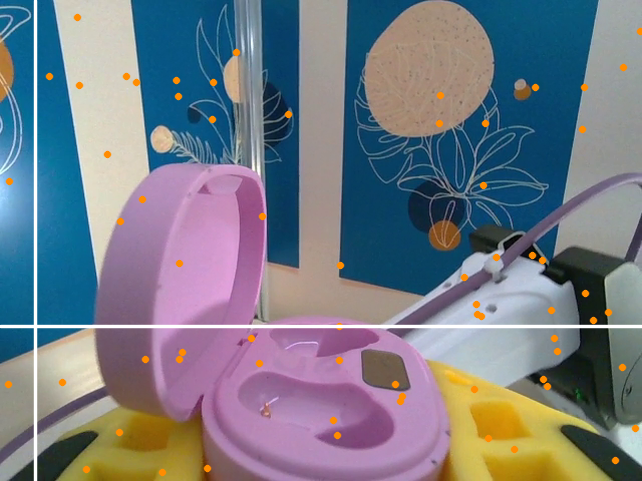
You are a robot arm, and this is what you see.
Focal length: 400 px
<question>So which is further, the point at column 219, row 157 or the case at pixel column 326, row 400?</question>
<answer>The point at column 219, row 157.</answer>
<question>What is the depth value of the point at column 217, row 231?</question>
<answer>0.081 m.</answer>
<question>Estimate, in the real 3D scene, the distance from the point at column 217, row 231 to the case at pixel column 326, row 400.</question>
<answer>0.039 m.</answer>
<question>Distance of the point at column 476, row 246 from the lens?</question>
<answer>0.256 m.</answer>
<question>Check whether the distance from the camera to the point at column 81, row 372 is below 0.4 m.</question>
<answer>Nope.</answer>
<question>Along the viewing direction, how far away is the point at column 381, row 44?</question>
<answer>0.752 m.</answer>
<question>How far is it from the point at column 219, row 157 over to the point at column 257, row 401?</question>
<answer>0.862 m.</answer>
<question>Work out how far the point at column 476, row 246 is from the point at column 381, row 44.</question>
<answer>0.624 m.</answer>
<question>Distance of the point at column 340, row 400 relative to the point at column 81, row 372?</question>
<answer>0.751 m.</answer>
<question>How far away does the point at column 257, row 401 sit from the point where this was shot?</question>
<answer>0.067 m.</answer>
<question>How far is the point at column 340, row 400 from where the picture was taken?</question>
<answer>0.067 m.</answer>
